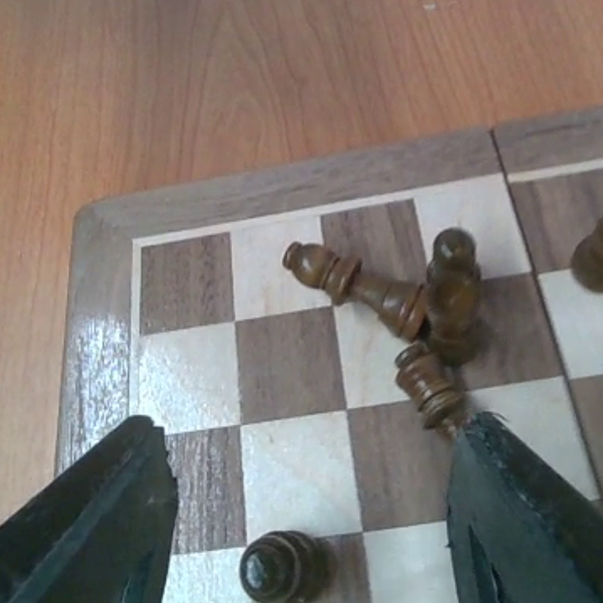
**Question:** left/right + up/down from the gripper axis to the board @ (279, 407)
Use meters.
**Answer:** 0.008 meters left / 0.055 meters down.

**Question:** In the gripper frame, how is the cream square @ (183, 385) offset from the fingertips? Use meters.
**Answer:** 0.037 meters left / 0.055 meters down / 0.079 meters forward.

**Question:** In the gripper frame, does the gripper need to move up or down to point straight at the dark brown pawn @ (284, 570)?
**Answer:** Down.

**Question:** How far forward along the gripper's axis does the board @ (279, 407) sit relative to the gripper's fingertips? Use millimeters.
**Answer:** ~70 millimeters.

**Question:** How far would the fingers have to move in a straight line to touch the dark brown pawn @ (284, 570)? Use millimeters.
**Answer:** ~66 millimeters.

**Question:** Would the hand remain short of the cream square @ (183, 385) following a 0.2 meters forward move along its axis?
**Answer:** No.

